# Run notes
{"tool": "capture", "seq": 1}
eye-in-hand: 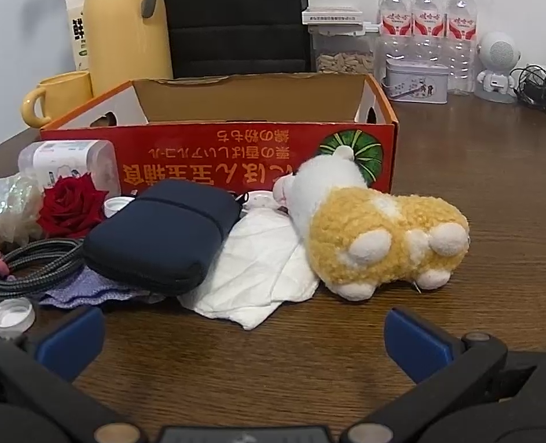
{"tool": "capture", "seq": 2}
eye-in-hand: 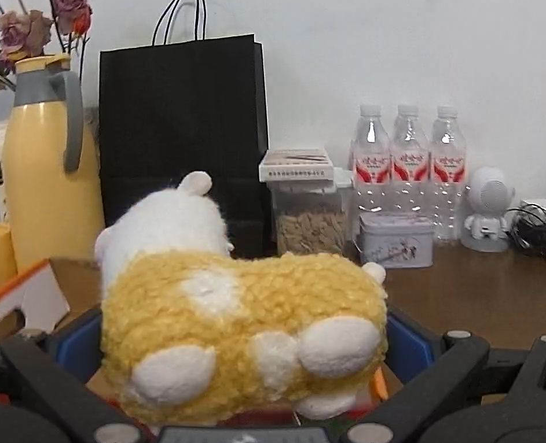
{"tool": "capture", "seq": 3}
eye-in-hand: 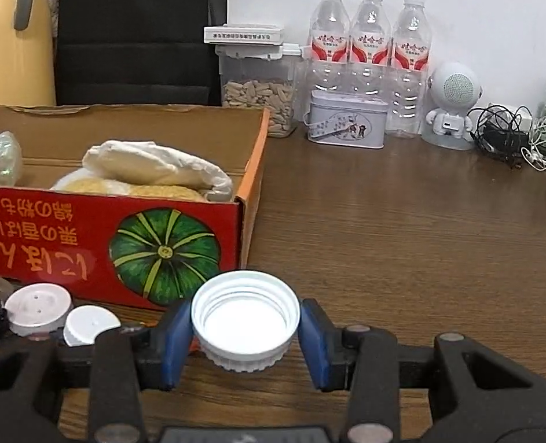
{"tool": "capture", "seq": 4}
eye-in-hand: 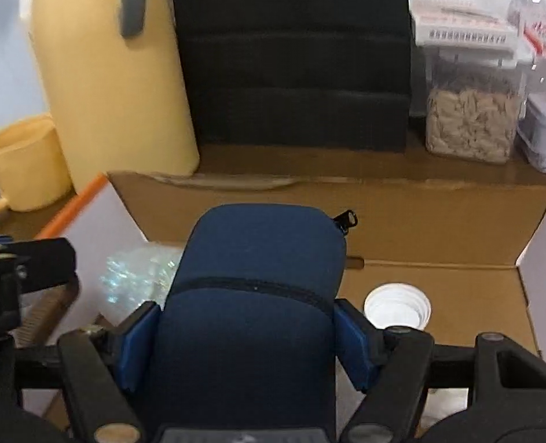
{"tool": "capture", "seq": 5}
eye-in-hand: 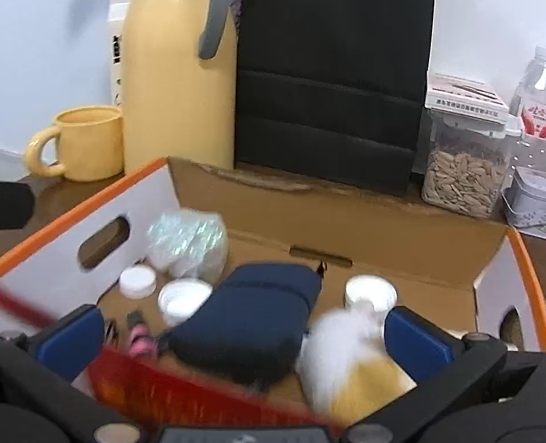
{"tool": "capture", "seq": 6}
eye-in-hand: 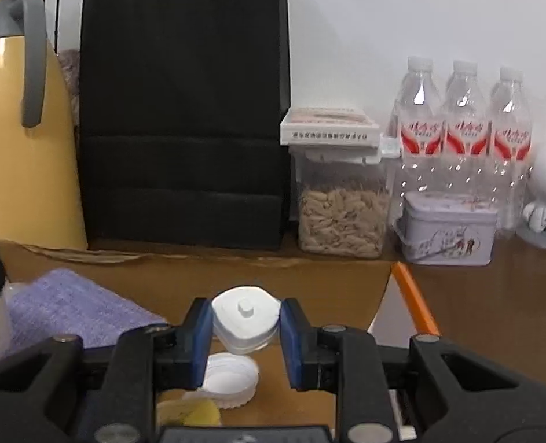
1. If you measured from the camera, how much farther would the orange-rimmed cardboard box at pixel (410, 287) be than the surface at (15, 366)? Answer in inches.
About 7 in
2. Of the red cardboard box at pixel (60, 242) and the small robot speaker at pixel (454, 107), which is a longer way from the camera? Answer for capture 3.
The small robot speaker
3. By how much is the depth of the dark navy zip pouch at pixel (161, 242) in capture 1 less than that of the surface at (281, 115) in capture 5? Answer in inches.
13 in
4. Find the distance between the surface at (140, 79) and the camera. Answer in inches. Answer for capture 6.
About 18 in
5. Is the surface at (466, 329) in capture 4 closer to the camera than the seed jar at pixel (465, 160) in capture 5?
Yes
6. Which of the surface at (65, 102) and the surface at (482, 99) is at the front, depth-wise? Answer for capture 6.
The surface at (65, 102)
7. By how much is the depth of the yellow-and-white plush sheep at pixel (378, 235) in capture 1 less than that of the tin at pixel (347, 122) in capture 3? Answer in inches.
13 in
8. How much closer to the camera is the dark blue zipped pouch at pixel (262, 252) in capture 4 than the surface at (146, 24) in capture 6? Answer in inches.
11 in
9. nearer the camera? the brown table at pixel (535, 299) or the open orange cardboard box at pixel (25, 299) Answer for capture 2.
The open orange cardboard box
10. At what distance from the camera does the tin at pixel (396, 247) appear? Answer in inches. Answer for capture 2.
About 23 in
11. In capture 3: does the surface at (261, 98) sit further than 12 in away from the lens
Yes
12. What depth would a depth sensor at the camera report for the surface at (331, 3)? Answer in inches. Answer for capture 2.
About 25 in
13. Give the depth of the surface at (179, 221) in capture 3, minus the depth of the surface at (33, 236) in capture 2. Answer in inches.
-12 in
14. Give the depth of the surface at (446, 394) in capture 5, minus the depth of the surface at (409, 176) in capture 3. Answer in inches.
-16 in
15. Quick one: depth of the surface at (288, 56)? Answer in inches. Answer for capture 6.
About 19 in
